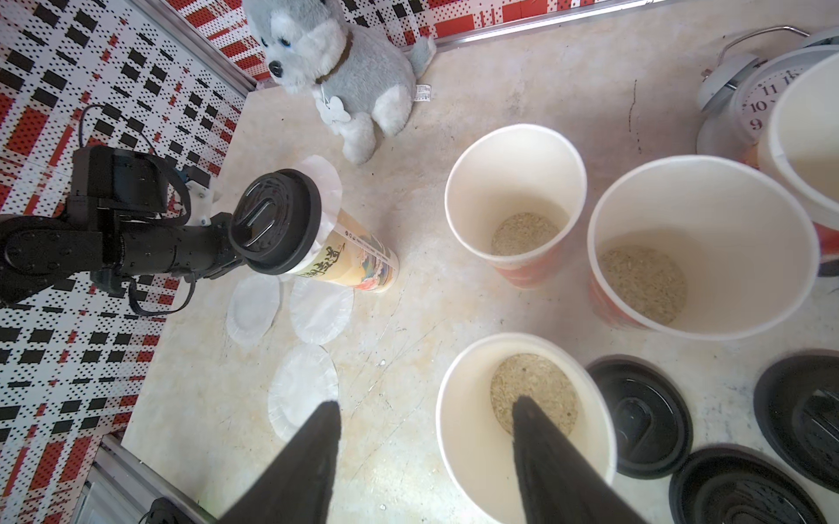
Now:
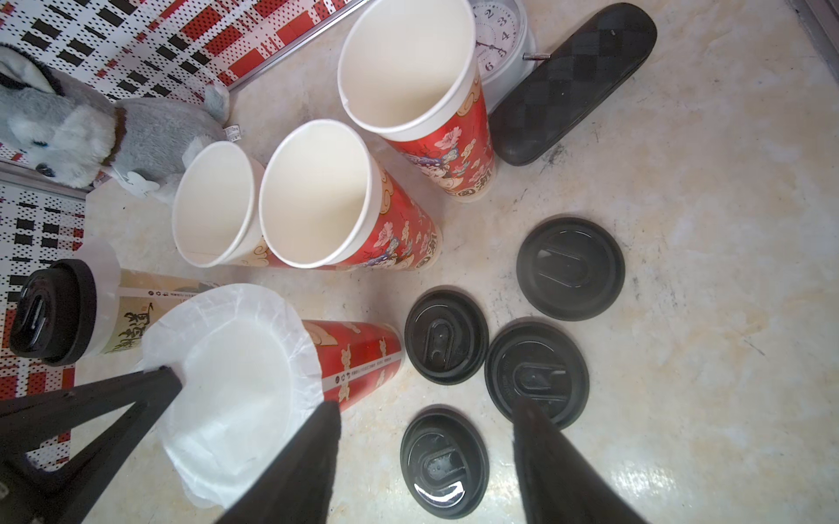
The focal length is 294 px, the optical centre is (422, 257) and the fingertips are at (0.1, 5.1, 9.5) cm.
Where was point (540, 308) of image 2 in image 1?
[784, 450]
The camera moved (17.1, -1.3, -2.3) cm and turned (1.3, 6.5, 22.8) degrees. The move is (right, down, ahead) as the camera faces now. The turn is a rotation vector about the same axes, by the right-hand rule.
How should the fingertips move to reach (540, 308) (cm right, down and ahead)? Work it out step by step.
Same point in image 1: (784, 450)
Lens distortion: small
Without the rotation = (784, 450) rotated by (-1.3, -6.5, -22.8) degrees = (753, 302)
Parallax in x = 753 - 540 = 213 px
Pixels from centre = 753 - 422 = 331 px
Depth = (focal length * move right - pixels from centre * move ahead) / parallax = (294 * 17.1 - 331 * (-2.3)) / 213 = (5027.4 - (-761.3)) / 213 = 5788.7 / 213 = 27.2 cm
Right of the camera ~ 10.9 cm
Down from the camera ~ 4.4 cm
From the fingertips = (right, down, depth) - fingertips = (10.9, 4.4, 27.2) - (0.1, 5.1, 9.5) = (10.8, -0.7, 17.7) cm
If I closed now, would that point be between the fingertips? no
